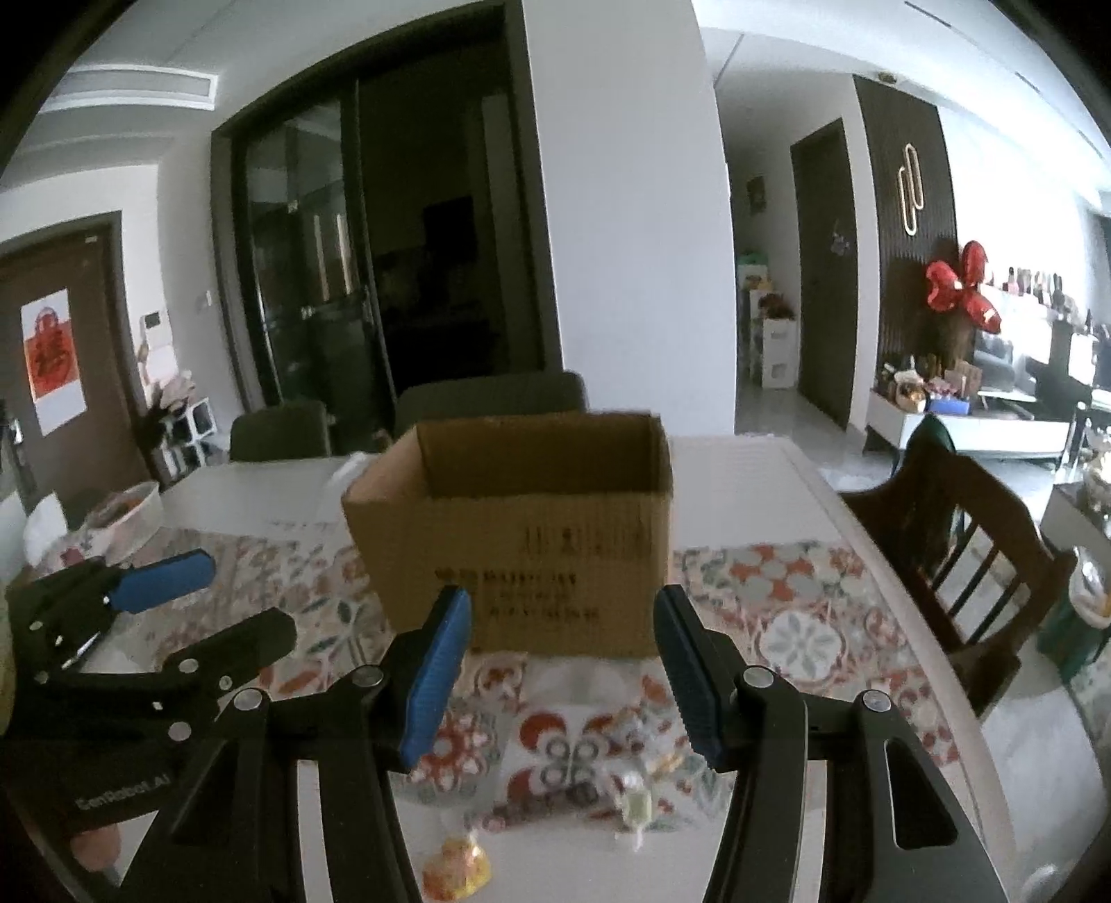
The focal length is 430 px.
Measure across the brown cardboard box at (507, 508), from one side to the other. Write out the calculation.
True size ≈ 20.4 cm
Edges: (507, 417), (507, 649)
Size in pixels = 649 − 417 = 232 px
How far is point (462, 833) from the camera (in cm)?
18.4
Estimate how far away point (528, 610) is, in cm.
30.2
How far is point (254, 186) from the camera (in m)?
1.239
